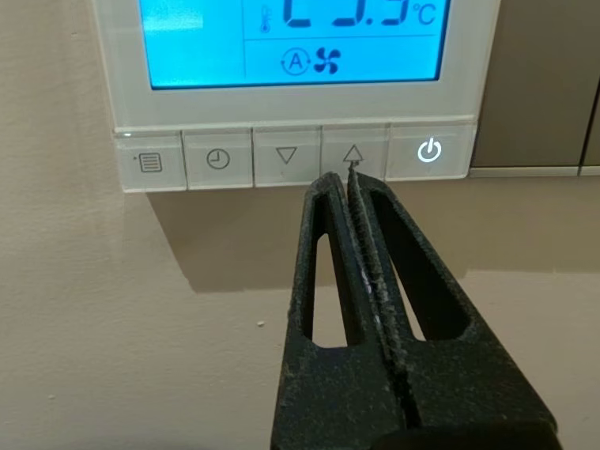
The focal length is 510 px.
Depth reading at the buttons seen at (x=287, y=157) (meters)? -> 0.120 m
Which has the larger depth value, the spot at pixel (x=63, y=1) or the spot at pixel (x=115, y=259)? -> The spot at pixel (x=115, y=259)
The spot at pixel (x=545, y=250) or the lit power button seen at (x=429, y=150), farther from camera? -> The spot at pixel (x=545, y=250)
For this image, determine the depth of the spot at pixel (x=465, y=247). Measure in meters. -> 0.161 m
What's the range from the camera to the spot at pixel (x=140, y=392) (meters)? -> 0.179 m
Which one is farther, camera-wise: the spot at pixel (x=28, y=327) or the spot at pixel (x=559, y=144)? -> The spot at pixel (x=28, y=327)
